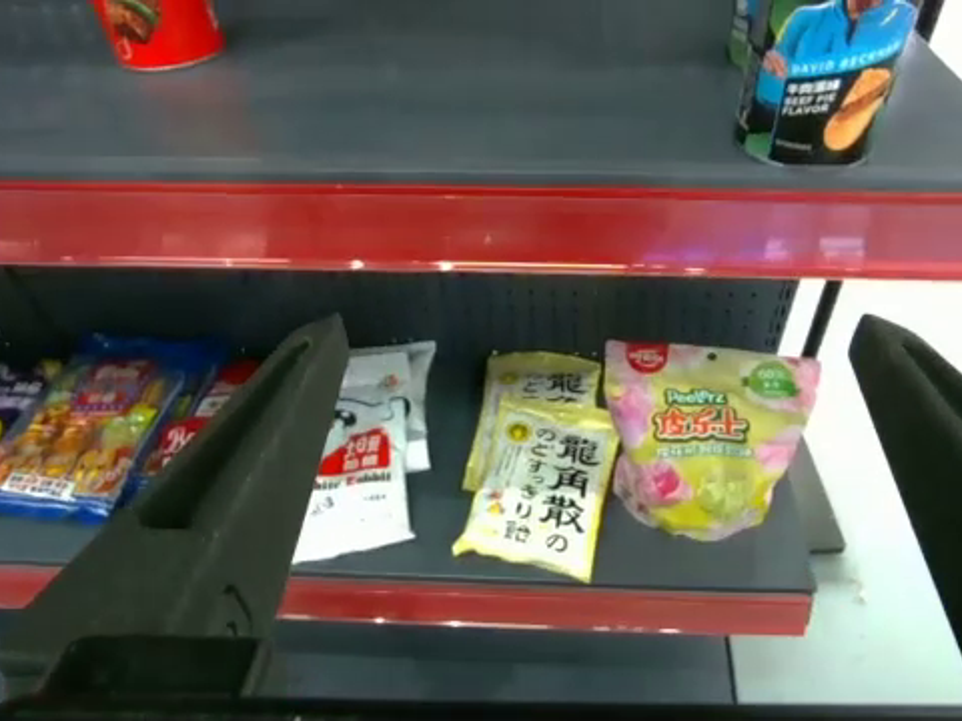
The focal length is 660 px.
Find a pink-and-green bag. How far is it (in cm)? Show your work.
Location: (708, 443)
Edges: (620, 435), (796, 453)
Size in the image = √((796 − 620)² + (453 − 435)²) = 177 px
Physical size ≈ 15.2 cm
Depth = focal length × physical size ÷ size in the image = 660 × 15.2 ÷ 177 = 56.7 cm
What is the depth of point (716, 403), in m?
0.560
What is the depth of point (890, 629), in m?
1.152
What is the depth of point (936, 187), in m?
0.295
